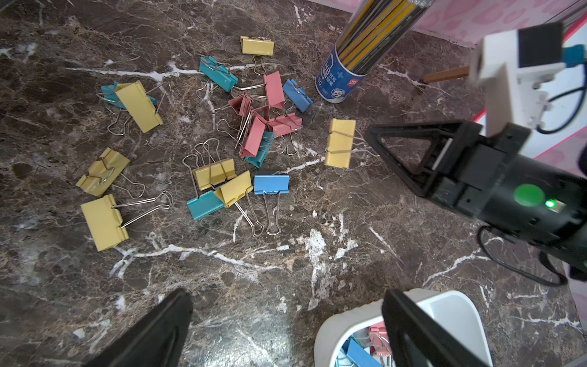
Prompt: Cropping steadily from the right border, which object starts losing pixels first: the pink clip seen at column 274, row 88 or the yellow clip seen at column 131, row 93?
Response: the pink clip

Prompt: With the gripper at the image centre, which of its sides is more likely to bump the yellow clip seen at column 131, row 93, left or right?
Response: left

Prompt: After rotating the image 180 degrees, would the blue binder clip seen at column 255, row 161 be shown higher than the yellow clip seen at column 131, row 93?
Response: yes

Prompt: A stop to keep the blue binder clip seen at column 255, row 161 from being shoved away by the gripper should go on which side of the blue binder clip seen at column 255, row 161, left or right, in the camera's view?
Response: left

